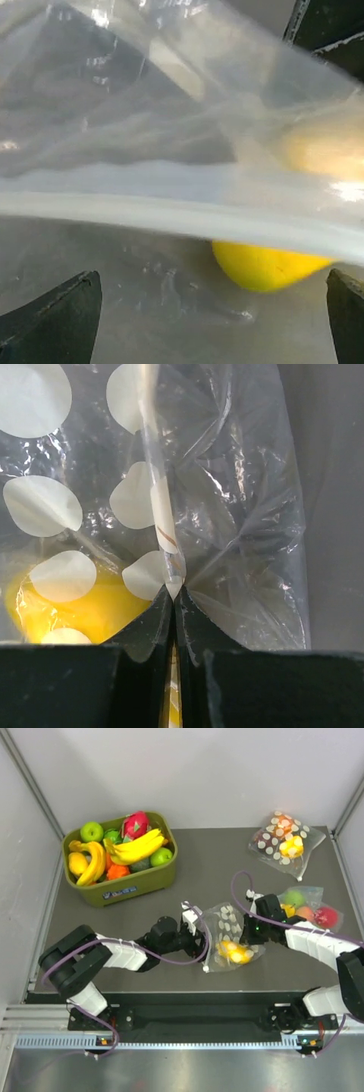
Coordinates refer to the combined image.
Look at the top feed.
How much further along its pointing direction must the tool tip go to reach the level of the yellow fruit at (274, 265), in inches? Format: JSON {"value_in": 0.8}
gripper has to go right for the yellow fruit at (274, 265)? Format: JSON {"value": true}
